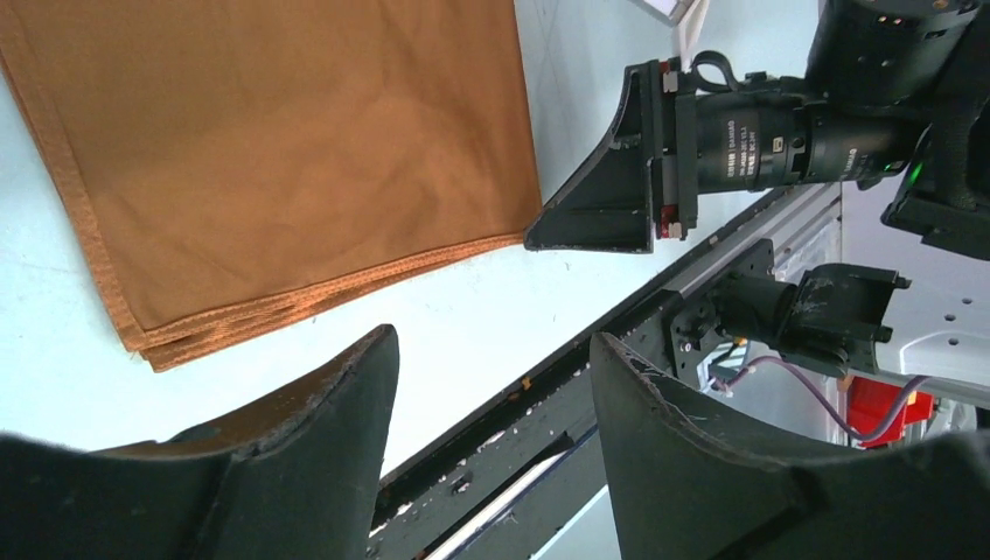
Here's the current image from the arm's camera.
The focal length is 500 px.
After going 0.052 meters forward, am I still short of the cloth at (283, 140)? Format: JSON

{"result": true}

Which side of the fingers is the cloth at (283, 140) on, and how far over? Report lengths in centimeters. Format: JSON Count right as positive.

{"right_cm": -10.4}

